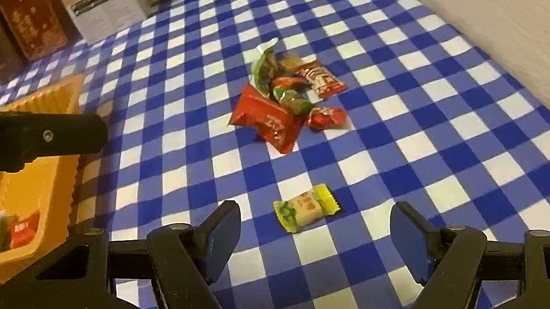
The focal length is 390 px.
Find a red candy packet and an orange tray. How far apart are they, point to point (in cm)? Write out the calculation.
Red candy packet: at (277, 126), depth ≈ 34.9 cm
Orange tray: at (30, 191), depth ≈ 37.7 cm
Offset in the image plane ≈ 32.8 cm
Depth offset = 37.7 − 34.9 = 2.8 cm
Distance = √(offset in the image plane² + depth offset²) = √(32.8² + 2.8²) = 32.9 cm
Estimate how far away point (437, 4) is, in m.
0.47
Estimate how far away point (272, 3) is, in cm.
57.3
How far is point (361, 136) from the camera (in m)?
0.35
